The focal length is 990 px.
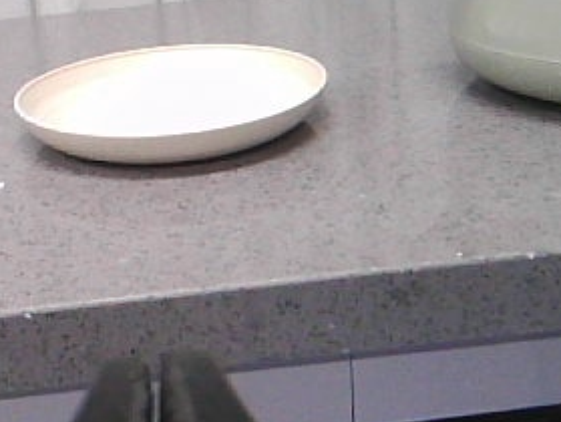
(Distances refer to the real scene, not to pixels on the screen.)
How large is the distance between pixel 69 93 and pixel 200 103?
0.292 feet

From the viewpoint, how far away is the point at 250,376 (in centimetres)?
46.0

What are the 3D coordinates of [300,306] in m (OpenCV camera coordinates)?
(0.008, 0.042, 0.442)

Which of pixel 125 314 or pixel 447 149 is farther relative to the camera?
pixel 447 149

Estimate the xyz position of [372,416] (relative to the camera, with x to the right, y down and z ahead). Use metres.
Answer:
(0.043, 0.097, 0.485)

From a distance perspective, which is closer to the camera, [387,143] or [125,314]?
[125,314]

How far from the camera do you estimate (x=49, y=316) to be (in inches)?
16.64

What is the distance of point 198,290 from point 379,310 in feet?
0.265

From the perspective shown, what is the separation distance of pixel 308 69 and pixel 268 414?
25.9 cm

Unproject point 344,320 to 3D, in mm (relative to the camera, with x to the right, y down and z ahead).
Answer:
(28, 48, 449)

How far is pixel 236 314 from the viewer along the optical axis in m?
0.439

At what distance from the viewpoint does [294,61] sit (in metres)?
0.666

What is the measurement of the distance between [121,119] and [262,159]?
0.116 m

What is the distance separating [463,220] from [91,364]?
187 millimetres

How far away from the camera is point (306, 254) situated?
0.460 m

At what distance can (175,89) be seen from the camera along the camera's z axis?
684mm

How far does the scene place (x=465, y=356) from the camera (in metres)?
0.478

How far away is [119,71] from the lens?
2.277 feet

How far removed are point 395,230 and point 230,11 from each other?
1.739ft

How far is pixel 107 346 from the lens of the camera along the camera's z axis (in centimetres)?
43.4
